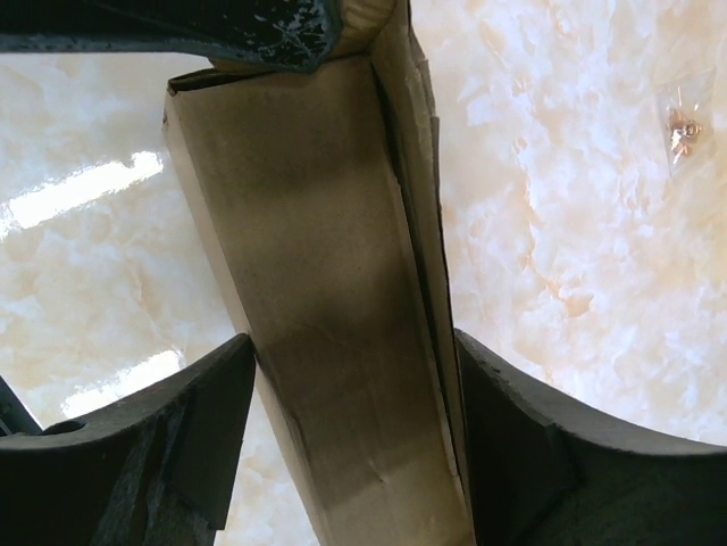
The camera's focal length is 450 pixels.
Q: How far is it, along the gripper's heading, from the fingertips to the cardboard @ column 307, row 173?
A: 0.4 inches
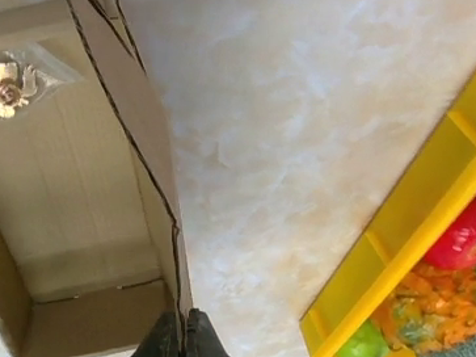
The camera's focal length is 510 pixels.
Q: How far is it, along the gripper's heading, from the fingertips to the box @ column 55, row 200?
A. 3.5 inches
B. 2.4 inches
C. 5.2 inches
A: C
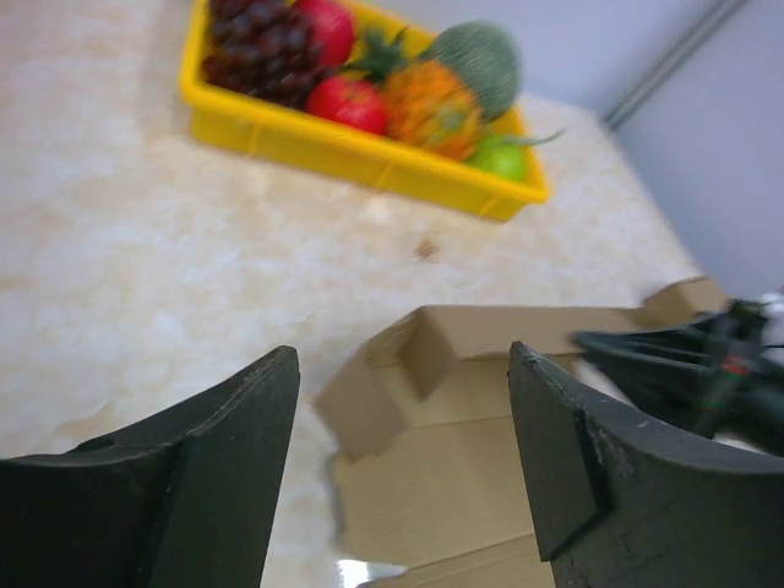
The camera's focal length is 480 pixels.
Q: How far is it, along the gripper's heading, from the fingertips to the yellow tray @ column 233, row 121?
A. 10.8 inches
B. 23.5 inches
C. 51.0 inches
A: A
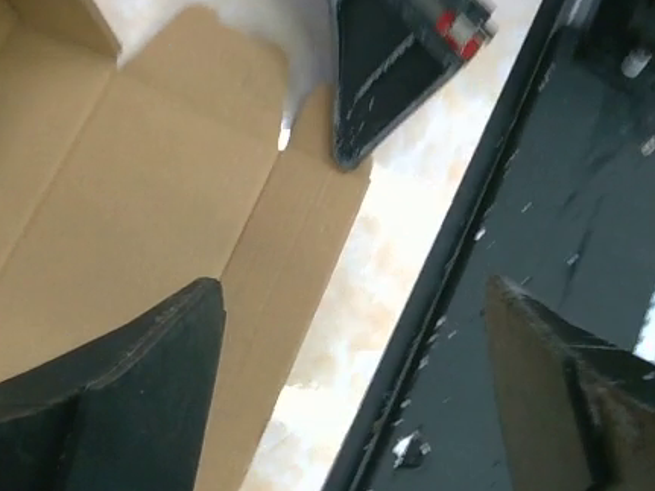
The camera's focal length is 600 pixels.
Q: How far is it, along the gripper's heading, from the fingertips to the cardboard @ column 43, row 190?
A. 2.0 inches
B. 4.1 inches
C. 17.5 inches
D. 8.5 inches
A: B
